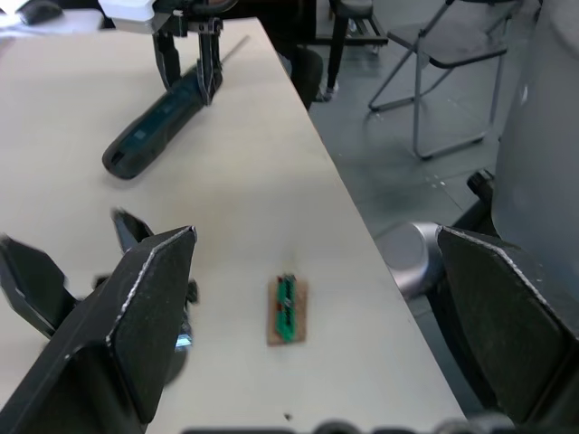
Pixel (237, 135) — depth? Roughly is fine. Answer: ~0.38 metres
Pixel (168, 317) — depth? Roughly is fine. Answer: ~0.08 metres
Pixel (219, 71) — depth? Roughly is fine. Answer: ~0.37 metres
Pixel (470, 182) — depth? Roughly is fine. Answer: ~0.58 metres
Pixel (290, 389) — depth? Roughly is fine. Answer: ~0.22 metres
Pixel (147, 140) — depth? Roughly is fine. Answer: ~0.34 metres
